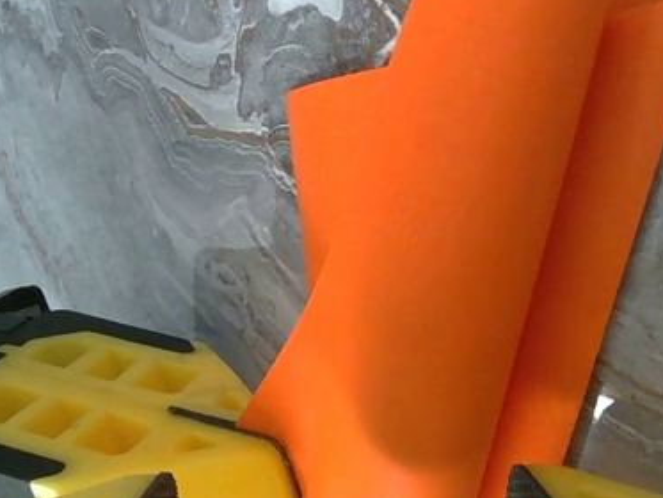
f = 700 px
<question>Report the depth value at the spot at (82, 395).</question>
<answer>about 0.129 m</answer>
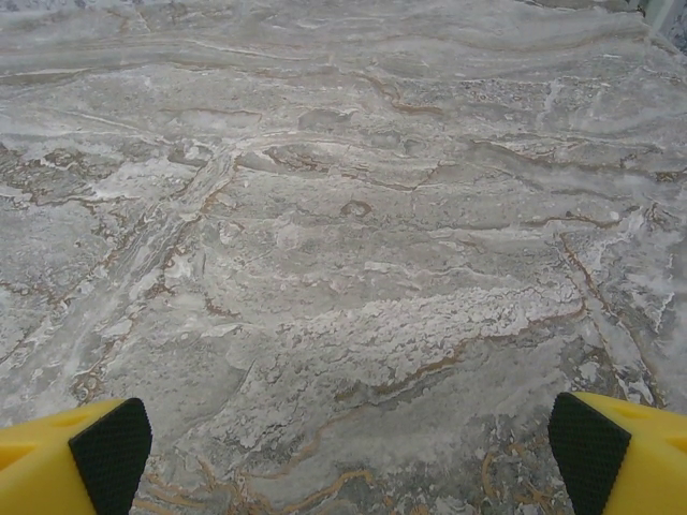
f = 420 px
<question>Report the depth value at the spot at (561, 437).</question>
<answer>about 0.089 m</answer>
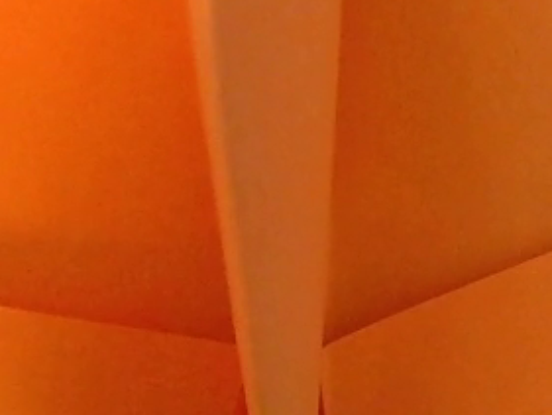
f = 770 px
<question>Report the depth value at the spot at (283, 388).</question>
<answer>about 0.076 m</answer>
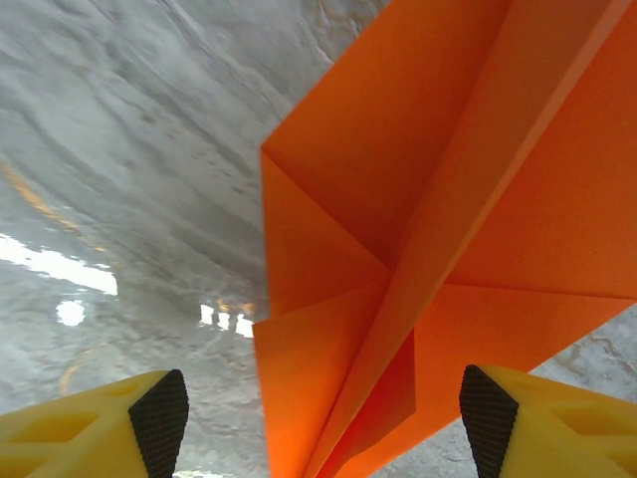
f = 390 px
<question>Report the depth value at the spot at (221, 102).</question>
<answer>about 0.097 m</answer>
